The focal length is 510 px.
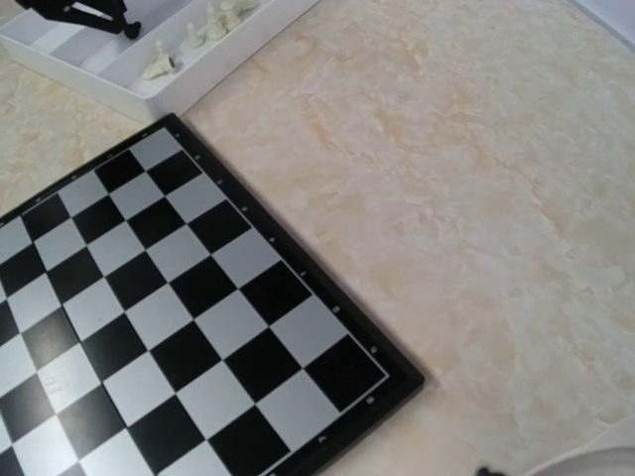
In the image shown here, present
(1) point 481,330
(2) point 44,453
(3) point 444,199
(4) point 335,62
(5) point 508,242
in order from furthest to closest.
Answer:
(4) point 335,62
(3) point 444,199
(5) point 508,242
(1) point 481,330
(2) point 44,453

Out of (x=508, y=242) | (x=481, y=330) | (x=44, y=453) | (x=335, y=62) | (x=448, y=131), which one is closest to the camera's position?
(x=44, y=453)

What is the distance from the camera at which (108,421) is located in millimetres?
255

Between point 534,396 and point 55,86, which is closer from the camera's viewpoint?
point 534,396

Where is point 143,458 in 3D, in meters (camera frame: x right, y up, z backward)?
(-0.088, -0.114, -0.243)

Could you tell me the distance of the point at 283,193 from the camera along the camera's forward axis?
35.6 cm

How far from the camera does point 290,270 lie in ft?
0.990

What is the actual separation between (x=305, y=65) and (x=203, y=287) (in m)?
0.238

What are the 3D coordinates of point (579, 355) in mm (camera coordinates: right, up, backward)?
(157, -69, -273)

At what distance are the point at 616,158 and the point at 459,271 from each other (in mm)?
172

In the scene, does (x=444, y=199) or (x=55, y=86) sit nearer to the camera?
(x=444, y=199)

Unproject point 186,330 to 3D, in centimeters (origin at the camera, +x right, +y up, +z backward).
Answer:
(-7.3, -5.3, -28.3)

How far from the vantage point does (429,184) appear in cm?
35.2

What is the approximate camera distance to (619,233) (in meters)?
0.318

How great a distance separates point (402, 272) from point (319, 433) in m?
0.116

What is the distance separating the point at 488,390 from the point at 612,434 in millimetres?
71

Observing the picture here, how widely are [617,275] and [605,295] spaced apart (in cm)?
1.9

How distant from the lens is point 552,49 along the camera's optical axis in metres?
0.436

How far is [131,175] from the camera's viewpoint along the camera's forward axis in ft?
1.169

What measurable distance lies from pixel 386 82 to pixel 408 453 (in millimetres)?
297

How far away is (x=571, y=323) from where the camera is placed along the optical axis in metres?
0.285

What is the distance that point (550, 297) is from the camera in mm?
296

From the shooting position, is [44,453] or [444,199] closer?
[44,453]
